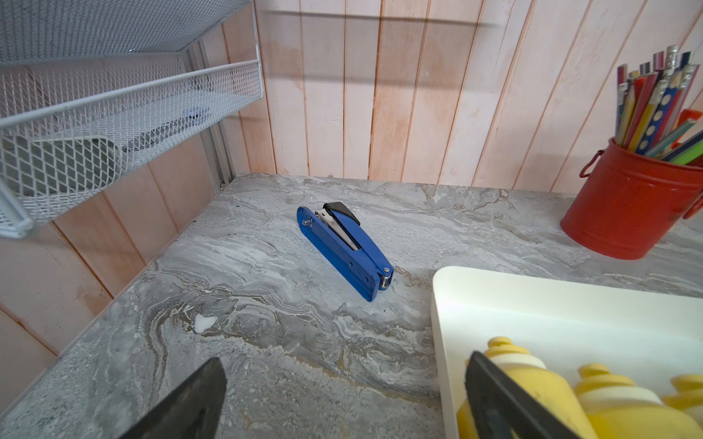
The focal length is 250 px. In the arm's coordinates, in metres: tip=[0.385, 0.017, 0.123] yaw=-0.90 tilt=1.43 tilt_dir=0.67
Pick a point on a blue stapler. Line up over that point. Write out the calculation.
Blue stapler: at (344, 251)
Going straight down, the gripper lands: below the image
Offset right in the image ~ 0.000 m
Offset up in the image ~ 0.152 m
Image right, in the arm's axes = (cos(yaw), sin(yaw)) = (cos(-0.90), sin(-0.90)) = (0.622, -0.783)
Image up, in the arm's axes = (-sin(yaw), cos(yaw)) = (0.783, 0.622)
Move = offset right * image right + offset up * image up = 0.000 * (0.622, -0.783) + 0.152 * (0.783, 0.622) = (0.119, 0.095) m
Goal = tip + move = (0.385, 0.017) + (0.119, 0.095) = (0.504, 0.112) m
Distance to move = sqrt(0.119**2 + 0.095**2) = 0.152 m
Lined up already (within 0.02 m)? 0.152 >= 0.02, so no
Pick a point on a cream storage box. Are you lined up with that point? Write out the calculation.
Cream storage box: at (533, 304)
Going straight down, the gripper lands: below the image
Offset right in the image ~ 0.180 m
Offset up in the image ~ 0.103 m
Image right, in the arm's axes = (cos(yaw), sin(yaw)) = (cos(-0.90), sin(-0.90)) = (0.622, -0.783)
Image up, in the arm's axes = (-sin(yaw), cos(yaw)) = (0.783, 0.622)
Move = offset right * image right + offset up * image up = 0.180 * (0.622, -0.783) + 0.103 * (0.783, 0.622) = (0.193, -0.077) m
Goal = tip + move = (0.385, 0.017) + (0.193, -0.077) = (0.578, -0.060) m
Distance to move = sqrt(0.193**2 + (-0.077)**2) = 0.208 m
Lined up (within 0.02 m)? 0.208 >= 0.02, so no
